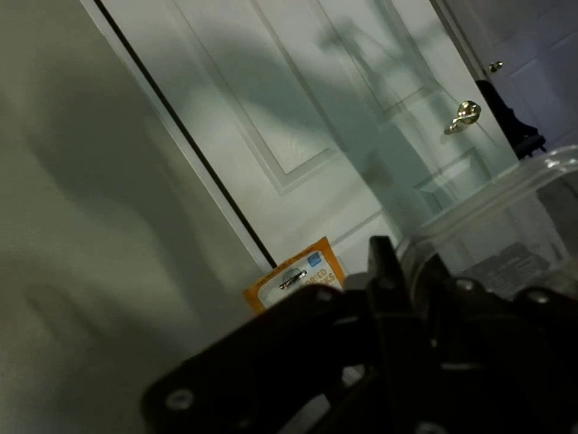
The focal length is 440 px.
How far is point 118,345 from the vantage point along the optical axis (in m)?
0.55

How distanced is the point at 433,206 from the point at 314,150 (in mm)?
411

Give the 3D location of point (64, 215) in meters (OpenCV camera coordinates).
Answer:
(-0.287, -0.002, 0.588)

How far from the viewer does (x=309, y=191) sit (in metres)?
1.24

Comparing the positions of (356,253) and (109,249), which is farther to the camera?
(356,253)

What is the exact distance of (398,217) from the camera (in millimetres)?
1305

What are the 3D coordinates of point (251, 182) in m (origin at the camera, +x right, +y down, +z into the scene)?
(-0.099, -0.093, 1.194)

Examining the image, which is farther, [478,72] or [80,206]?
[478,72]

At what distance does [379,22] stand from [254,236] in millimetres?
700

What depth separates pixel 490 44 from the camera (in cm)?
370.5

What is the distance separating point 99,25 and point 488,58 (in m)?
3.55

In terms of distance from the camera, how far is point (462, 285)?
124 mm

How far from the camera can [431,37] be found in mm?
1285

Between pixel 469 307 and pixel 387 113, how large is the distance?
121.5cm

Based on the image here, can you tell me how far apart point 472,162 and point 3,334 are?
49.69 inches

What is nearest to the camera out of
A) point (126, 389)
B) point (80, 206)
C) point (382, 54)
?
point (126, 389)

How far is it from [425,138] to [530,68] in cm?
320.8

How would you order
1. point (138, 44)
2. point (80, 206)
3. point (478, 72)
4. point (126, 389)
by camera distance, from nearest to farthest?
point (126, 389) < point (80, 206) < point (138, 44) < point (478, 72)

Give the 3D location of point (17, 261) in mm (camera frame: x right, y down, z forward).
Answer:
(-284, 47, 486)

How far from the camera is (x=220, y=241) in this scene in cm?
102.7

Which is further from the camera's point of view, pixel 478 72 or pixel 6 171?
pixel 478 72

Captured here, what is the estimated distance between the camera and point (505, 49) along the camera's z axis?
12.232ft

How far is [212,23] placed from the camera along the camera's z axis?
112.8 centimetres
